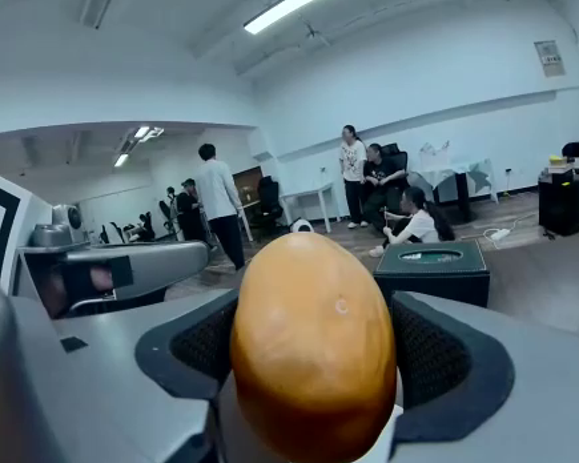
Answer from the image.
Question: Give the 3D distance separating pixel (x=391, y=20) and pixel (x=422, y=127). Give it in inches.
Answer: About 74.2 in

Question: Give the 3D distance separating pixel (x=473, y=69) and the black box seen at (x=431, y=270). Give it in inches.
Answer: About 142.6 in

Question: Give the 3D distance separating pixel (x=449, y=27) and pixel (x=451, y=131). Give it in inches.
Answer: About 66.9 in

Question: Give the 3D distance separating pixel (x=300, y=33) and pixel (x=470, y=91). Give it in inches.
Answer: About 115.8 in

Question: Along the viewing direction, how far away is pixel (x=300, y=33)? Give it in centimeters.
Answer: About 241.6 cm

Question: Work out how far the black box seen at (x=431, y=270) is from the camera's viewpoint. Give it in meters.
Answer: About 0.314 m

